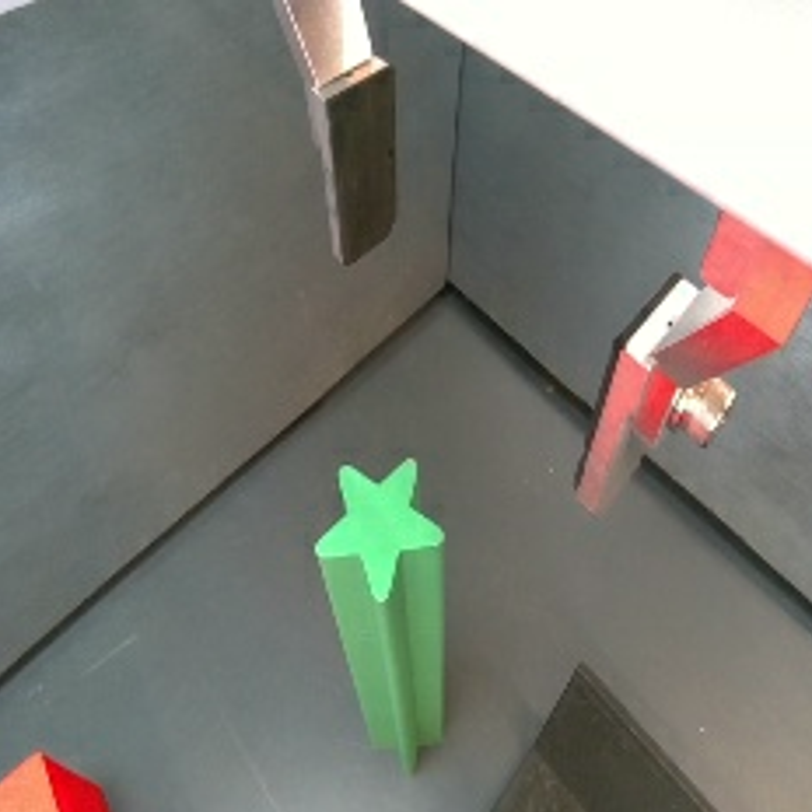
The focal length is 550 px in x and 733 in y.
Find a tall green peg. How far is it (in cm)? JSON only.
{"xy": [383, 565], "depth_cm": 14.7}
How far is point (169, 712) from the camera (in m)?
0.28
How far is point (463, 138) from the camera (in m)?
0.40
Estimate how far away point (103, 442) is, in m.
0.30
